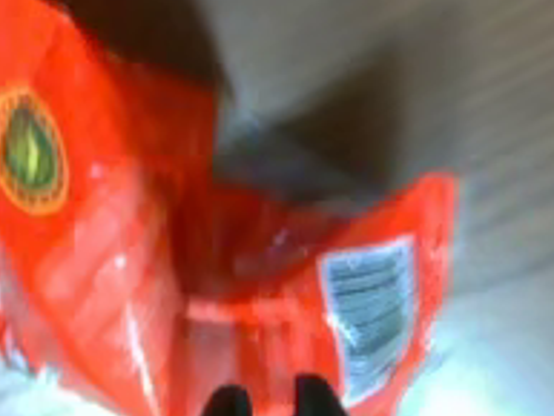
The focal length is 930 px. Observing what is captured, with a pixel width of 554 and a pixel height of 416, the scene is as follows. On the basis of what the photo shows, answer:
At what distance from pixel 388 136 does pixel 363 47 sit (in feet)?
0.083

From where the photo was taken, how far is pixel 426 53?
0.792 feet

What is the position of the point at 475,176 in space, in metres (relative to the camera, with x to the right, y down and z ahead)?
(0.053, -0.009, 0.254)

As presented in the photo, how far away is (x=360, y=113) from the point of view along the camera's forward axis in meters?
0.247

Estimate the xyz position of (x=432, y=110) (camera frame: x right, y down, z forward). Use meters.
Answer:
(0.041, -0.026, 0.247)

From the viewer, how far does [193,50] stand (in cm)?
24.0

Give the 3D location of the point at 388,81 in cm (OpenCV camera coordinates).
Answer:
(2.9, -3.4, 24.4)

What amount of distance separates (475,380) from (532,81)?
0.293ft

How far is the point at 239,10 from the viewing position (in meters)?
0.237

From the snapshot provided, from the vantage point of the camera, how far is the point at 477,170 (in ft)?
0.832

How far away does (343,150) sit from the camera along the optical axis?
9.89 inches

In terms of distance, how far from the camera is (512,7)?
23.8cm

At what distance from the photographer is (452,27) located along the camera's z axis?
0.785 ft

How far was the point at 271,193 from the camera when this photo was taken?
25.5 cm
